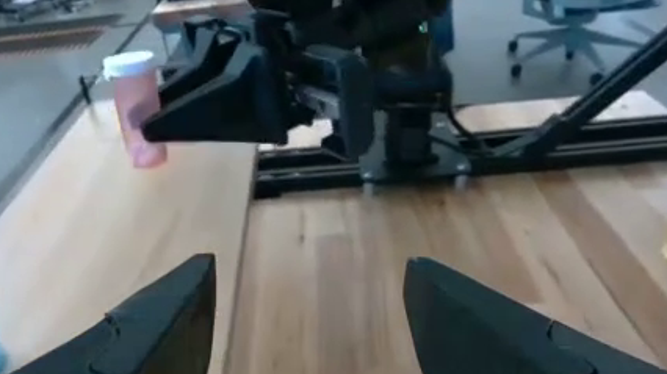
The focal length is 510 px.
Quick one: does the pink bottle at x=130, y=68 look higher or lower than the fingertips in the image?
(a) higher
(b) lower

a

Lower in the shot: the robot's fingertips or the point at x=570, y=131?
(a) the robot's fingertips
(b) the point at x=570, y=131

a

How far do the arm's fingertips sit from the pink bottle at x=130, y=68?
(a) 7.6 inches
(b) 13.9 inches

a

